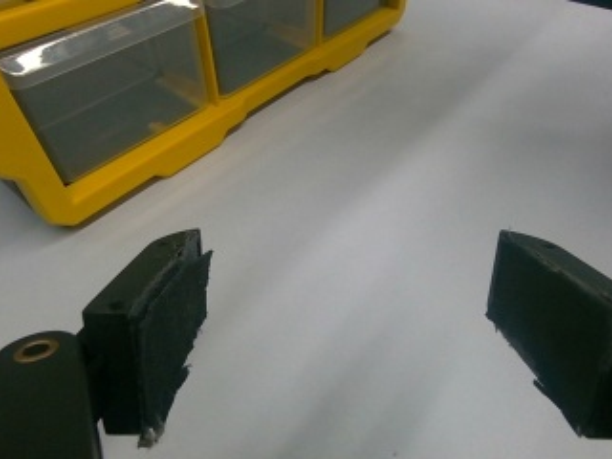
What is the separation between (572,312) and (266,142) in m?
0.267

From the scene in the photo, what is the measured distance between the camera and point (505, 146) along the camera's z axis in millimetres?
316

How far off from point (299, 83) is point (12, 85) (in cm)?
23.1

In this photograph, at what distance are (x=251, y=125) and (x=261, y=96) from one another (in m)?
0.024

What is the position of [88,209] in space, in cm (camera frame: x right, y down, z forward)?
(-13.1, -1.2, 25.2)

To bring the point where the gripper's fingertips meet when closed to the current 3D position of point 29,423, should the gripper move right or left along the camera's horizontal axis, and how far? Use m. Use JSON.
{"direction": "left", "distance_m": 0.046}

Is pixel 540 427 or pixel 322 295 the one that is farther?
pixel 322 295

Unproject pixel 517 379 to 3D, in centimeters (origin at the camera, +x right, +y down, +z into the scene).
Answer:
(10.3, 7.3, 19.9)

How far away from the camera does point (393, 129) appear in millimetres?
329

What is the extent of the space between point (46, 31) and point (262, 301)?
0.166 m

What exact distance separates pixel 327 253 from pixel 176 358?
0.171 metres

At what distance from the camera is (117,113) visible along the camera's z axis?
248 mm

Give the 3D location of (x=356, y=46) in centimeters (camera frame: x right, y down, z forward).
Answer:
(4.8, -17.3, 39.2)

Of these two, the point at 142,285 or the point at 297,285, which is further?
the point at 297,285

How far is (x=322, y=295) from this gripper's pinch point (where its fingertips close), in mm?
119

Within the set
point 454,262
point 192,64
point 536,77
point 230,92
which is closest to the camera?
point 454,262

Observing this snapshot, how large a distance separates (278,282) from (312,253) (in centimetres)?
2.8

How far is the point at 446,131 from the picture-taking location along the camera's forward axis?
0.328 metres

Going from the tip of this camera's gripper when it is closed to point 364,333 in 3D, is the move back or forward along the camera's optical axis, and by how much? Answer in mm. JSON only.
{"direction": "forward", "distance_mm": 101}

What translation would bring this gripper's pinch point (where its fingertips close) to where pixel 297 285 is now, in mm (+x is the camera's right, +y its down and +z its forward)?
(-16, 24, 120)

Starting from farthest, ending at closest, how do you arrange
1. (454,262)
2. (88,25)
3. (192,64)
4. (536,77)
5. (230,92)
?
(536,77) > (230,92) > (192,64) > (454,262) > (88,25)

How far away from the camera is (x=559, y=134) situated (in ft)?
1.070

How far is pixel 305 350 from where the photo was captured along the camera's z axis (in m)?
0.208

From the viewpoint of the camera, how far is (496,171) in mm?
297

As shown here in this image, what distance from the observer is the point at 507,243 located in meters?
0.088

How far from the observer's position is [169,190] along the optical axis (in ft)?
0.925

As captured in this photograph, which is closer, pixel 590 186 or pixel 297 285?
pixel 297 285
